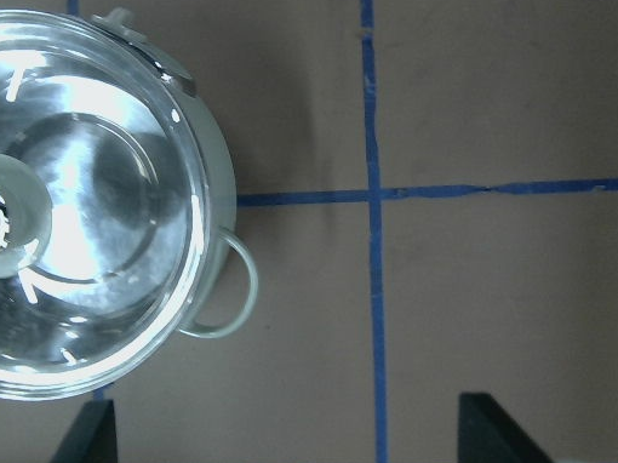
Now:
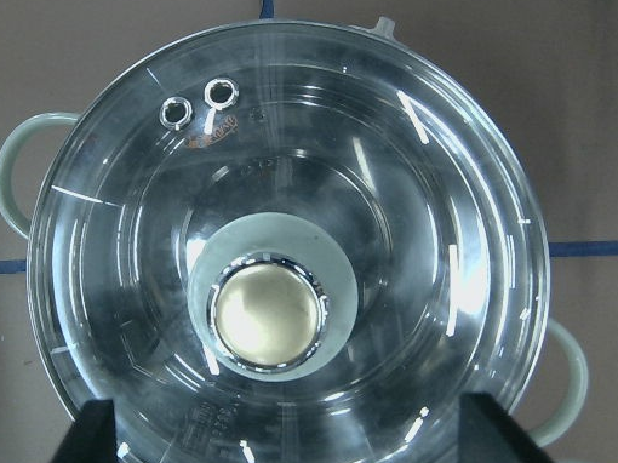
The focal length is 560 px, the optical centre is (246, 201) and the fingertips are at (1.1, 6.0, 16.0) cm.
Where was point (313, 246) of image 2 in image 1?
[17, 178]
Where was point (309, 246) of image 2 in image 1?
[13, 178]
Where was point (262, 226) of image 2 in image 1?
out of view
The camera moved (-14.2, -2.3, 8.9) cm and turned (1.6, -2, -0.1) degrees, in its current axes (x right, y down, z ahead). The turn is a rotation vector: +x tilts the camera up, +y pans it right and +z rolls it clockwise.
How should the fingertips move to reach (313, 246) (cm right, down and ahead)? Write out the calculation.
Match in image 1: (17, 178)
Lens distortion: small
Without the rotation = (17, 178) rotated by (-1.6, 2, 0.1) degrees = (40, 193)
Disparity in x = 40 - 313 = -273 px
Pixels from centre = 40 - 246 = -206 px
Depth = (focal length × move right - pixels from centre × move ahead) / disparity = (560 × (-14.2) - (-206) × 8.9) / (-273) = (-7952 - (-1833.4)) / (-273) = -6118.6 / (-273) = 22.4 cm
Right of the camera = (x - centre x) × depth / focal length = (313 - 246) × 22.4 / 560 = 2.7 cm
Down from the camera = (y - centre y) × depth / focal length = (246 - 201) × 22.4 / 560 = 1.8 cm
Offset = (right, down, depth) - fingertips = (2.7, 1.8, 22.4) - (1.1, 6.0, 16.0) = (1.6, -4.2, 6.4) cm
Between the fingers? no
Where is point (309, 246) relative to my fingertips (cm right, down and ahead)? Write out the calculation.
Match in image 1: (13, 178)
Lens distortion: small
Without the rotation = (13, 178) rotated by (-1.6, 2, 0.1) degrees = (36, 193)
Disparity in x = 36 - 309 = -273 px
Pixels from centre = 36 - 246 = -210 px
Depth = (focal length × move right - pixels from centre × move ahead) / disparity = (560 × (-14.2) - (-210) × 8.9) / (-273) = (-7952 - (-1869)) / (-273) = -6083 / (-273) = 22.3 cm
Right of the camera = (x - centre x) × depth / focal length = (309 - 246) × 22.3 / 560 = 2.5 cm
Down from the camera = (y - centre y) × depth / focal length = (246 - 201) × 22.3 / 560 = 1.8 cm
Offset = (right, down, depth) - fingertips = (2.5, 1.8, 22.3) - (1.1, 6.0, 16.0) = (1.4, -4.2, 6.3) cm
Between the fingers? no
